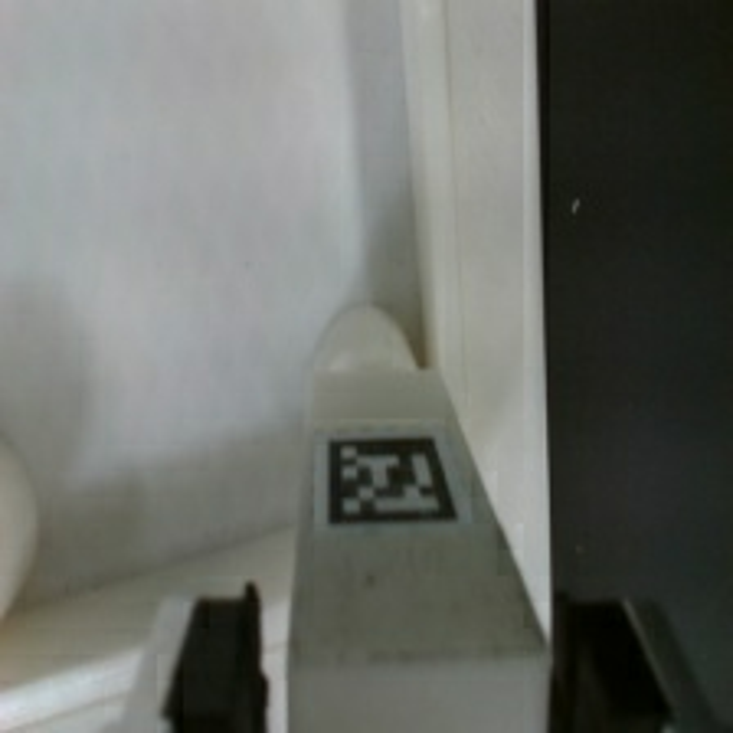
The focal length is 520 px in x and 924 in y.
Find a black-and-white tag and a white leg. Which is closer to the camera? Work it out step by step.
Black-and-white tag: at (394, 482), depth ≈ 8.9 cm
White leg: at (400, 607), depth ≈ 6.8 cm
Depths: 6.8 < 8.9
Closer: white leg
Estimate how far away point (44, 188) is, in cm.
13.8
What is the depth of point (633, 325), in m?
0.165
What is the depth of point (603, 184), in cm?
15.6
